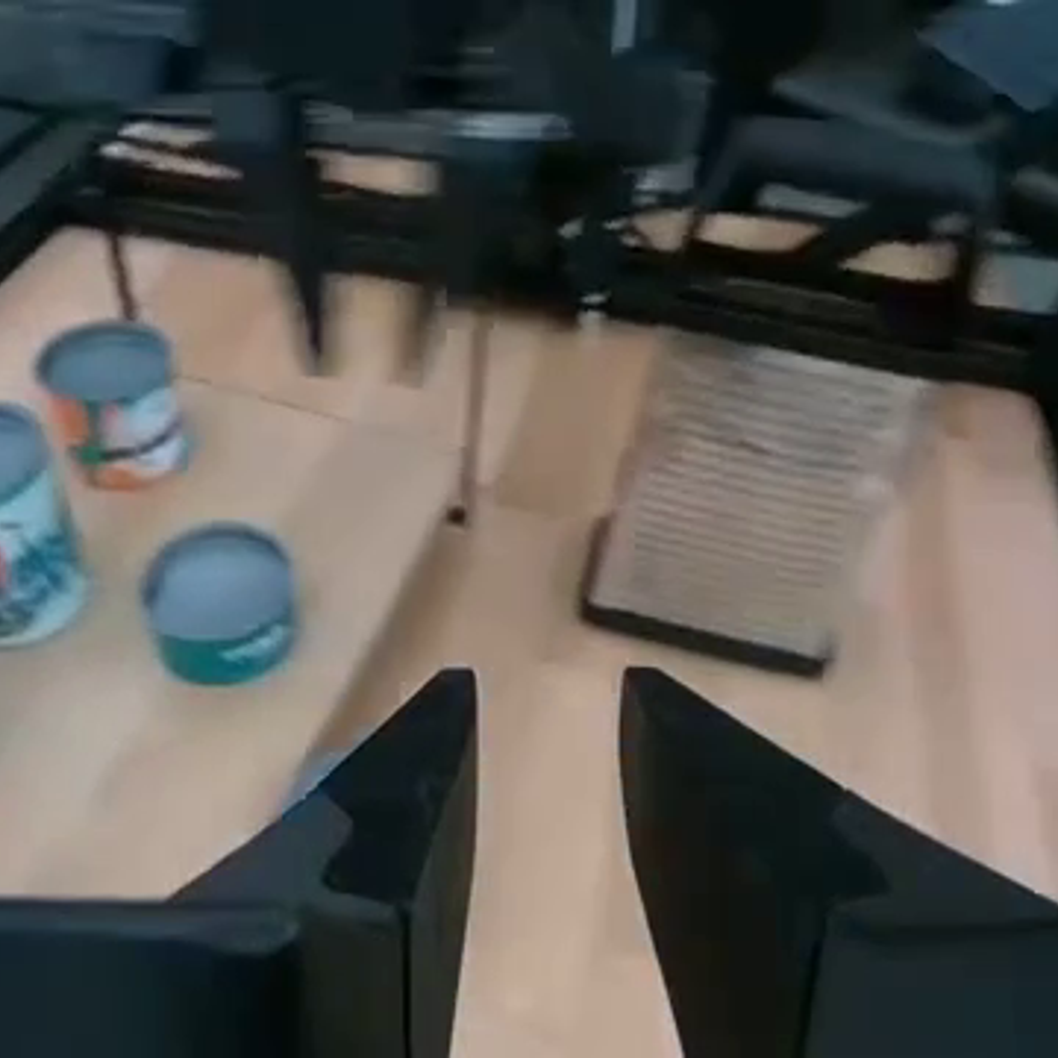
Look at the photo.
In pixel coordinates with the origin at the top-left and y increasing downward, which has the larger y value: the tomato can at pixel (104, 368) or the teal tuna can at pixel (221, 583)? The teal tuna can.
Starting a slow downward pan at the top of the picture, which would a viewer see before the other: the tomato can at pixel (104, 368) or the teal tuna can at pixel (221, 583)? The tomato can.
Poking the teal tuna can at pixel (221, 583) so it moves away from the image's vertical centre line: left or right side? Right.
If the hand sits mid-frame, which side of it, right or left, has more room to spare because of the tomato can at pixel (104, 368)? Right.
